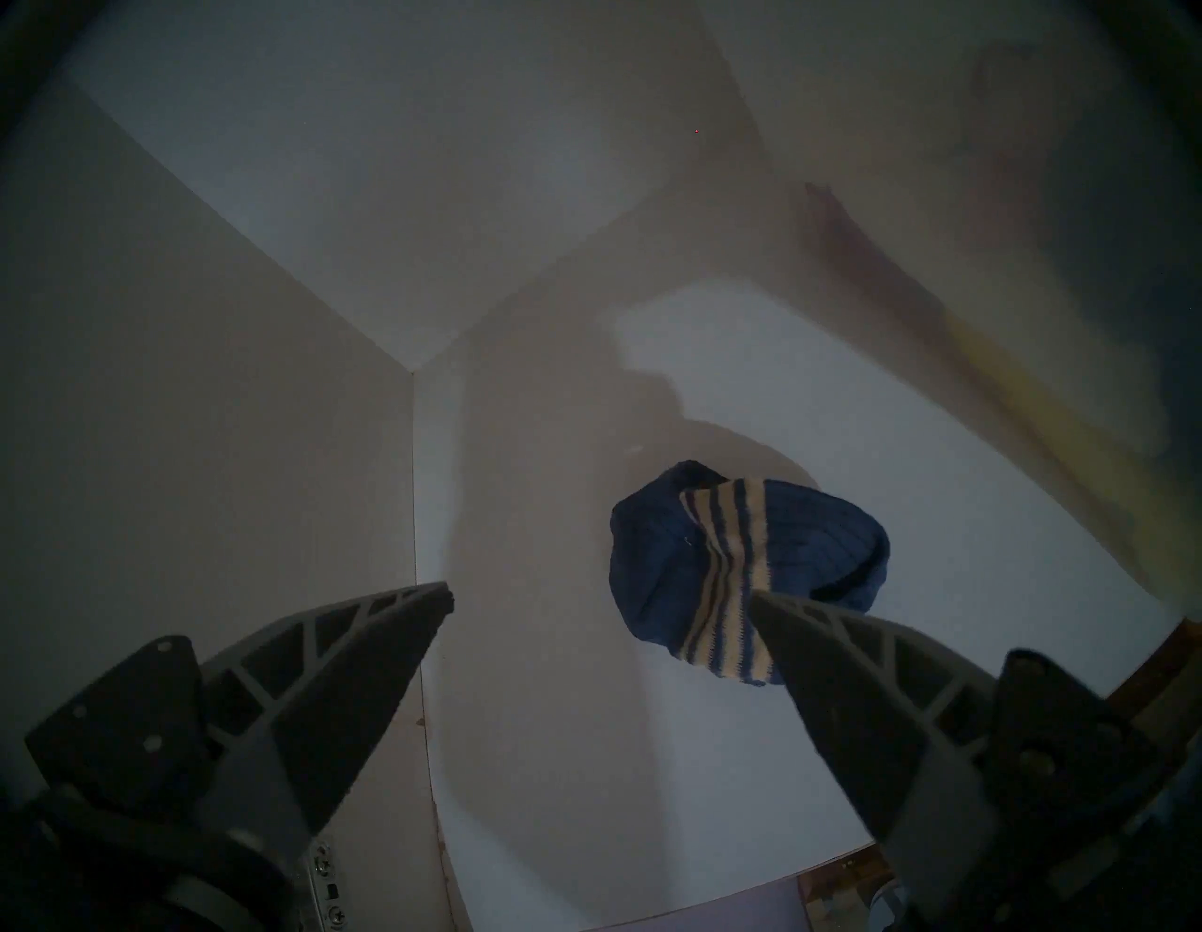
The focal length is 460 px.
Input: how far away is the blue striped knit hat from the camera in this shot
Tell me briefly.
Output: Somewhere near 21.0 centimetres.
